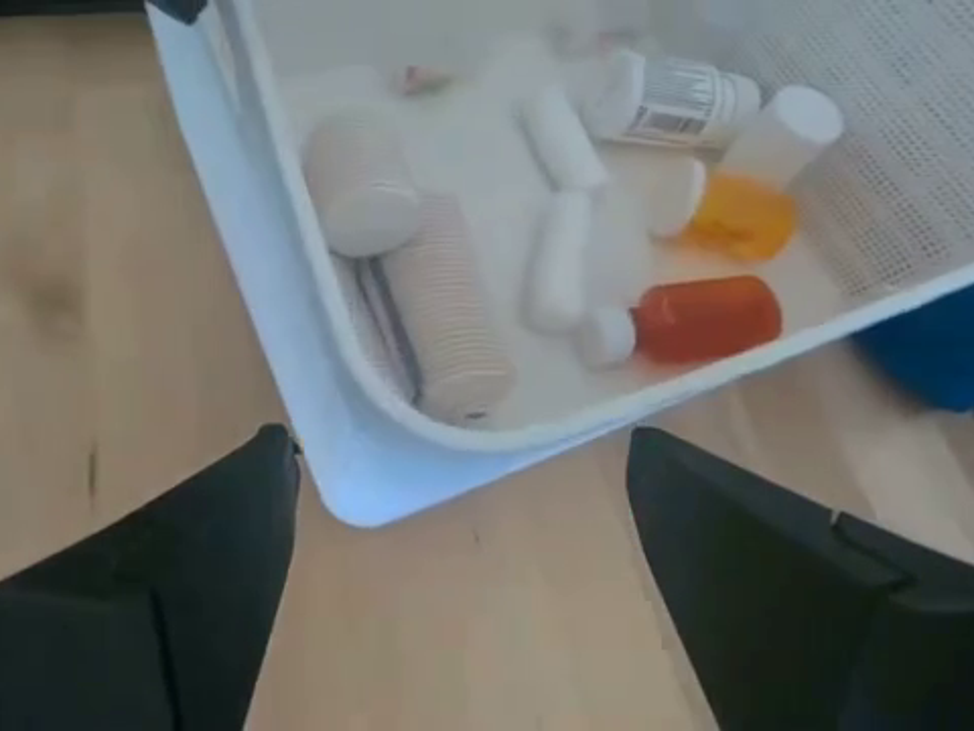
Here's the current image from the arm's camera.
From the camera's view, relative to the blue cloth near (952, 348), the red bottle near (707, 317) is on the left.
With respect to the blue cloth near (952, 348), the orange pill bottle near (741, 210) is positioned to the left in the frame.
